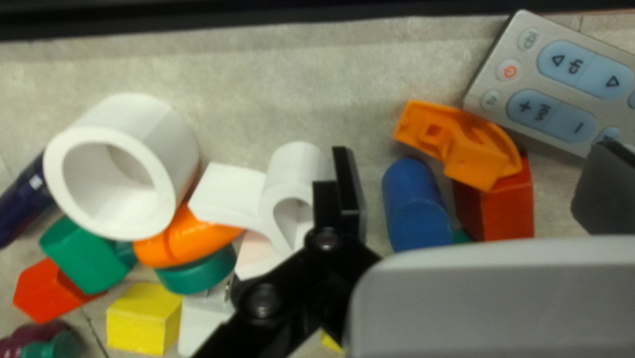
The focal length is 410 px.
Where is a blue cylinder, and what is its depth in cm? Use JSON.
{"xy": [416, 207], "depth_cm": 19.1}
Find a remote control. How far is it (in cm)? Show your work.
Location: (578, 87)
Endpoints: (571, 152), (614, 48)
Size in the image = sqrt((614 - 571)^2 + (152 - 48)^2) = 113 px
Physical size: about 4.9 cm
Distance from the camera = focal length * physical size / size in the image = 410 * 4.9 / 113 = 17.8 cm
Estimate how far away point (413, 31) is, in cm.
18.8
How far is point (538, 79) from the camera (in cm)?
17.8
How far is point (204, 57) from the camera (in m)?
0.199
